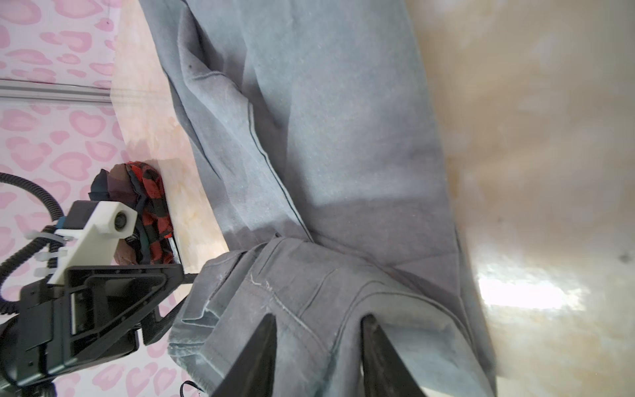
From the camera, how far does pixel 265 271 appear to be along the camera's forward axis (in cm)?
15.6

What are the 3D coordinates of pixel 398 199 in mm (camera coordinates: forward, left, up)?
(122, -46, 0)

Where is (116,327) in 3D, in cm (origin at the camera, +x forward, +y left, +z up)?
(16.4, 14.7, -8.9)

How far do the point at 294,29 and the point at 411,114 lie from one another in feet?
0.25

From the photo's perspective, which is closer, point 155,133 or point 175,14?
point 175,14

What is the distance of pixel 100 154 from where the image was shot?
63.3cm

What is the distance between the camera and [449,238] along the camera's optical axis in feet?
0.39

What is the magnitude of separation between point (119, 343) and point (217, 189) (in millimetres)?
152

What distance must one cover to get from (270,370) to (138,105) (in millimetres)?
562

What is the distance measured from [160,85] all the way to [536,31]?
17.21 inches

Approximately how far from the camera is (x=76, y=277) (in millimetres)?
172

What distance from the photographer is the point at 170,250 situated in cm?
49.6

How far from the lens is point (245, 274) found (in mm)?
174

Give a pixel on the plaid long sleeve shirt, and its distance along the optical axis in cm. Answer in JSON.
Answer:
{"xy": [151, 192], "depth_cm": 44.6}

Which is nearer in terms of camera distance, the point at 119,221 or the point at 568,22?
the point at 568,22

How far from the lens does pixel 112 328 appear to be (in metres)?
0.17

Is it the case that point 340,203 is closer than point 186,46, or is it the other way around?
point 340,203

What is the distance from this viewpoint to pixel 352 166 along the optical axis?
12.7cm
